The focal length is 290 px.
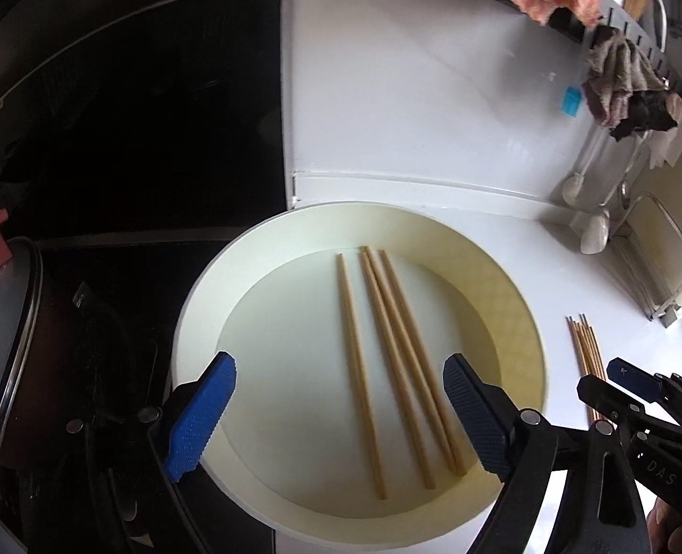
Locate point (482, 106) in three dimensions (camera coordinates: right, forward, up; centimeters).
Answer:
(18.7, 30.5, 22.4)

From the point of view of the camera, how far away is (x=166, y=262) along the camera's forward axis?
0.316 meters

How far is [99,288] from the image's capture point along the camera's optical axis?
28.1 centimetres

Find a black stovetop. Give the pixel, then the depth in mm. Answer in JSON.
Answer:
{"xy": [149, 149], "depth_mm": 246}

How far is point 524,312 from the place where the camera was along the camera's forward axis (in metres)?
0.219

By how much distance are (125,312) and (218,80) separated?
264 millimetres

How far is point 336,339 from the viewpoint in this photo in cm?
25.0

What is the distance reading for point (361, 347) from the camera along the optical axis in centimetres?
24.6

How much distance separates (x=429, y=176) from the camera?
39.5 cm

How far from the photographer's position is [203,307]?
0.700 feet

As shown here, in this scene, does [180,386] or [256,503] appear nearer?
[180,386]

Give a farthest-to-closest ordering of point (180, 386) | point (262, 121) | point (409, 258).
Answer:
point (409, 258) > point (262, 121) > point (180, 386)

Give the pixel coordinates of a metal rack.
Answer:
[663, 263]

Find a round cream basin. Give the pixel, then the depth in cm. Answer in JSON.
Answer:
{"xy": [521, 311], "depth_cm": 22.3}

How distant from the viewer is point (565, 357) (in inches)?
10.76

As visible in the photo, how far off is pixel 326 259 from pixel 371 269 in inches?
1.86

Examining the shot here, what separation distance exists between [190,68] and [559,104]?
0.466 meters

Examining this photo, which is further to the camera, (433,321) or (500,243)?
(500,243)

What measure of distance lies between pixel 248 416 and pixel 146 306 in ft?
0.593

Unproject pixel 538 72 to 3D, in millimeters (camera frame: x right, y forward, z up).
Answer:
(264, 249, 273)
